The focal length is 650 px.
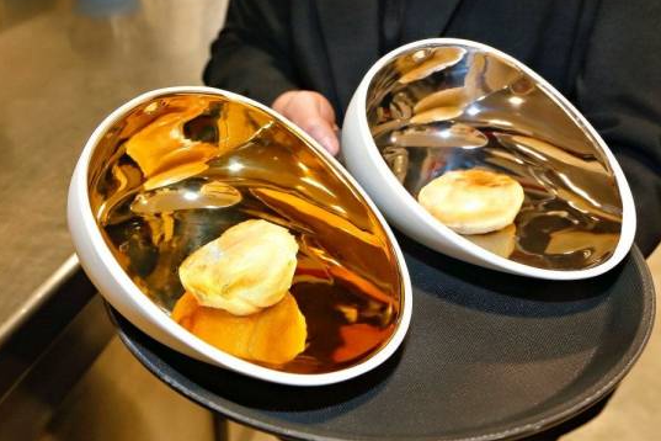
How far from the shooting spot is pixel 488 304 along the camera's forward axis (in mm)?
381

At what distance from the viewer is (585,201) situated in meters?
0.44

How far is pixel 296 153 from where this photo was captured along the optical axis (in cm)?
45

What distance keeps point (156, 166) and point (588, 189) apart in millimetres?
292

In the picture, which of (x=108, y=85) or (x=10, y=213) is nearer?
(x=10, y=213)

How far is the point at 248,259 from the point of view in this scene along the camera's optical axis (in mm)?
371

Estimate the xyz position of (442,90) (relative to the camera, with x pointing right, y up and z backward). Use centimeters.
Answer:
(9, 10, -52)

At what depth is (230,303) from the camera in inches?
13.9

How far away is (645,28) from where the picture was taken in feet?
1.70

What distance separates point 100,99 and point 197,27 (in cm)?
27

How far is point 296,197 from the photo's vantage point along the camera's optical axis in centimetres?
44

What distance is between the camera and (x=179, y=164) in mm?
443

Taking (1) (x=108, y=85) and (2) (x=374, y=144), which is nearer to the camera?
(2) (x=374, y=144)

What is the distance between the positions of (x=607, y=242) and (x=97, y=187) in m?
0.31

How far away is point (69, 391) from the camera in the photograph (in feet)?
1.73

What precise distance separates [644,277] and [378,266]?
0.15 meters

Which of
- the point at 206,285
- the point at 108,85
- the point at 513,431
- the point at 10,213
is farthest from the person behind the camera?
the point at 108,85

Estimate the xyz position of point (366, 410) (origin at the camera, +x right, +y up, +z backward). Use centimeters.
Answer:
(2, -9, -33)

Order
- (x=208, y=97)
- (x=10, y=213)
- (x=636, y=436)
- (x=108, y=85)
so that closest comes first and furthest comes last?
1. (x=208, y=97)
2. (x=10, y=213)
3. (x=108, y=85)
4. (x=636, y=436)

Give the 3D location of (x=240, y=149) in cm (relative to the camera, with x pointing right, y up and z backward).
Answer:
(-6, 5, -46)

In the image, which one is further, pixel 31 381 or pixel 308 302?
pixel 31 381

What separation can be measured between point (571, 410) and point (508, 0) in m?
0.39

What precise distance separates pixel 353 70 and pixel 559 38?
0.18 metres
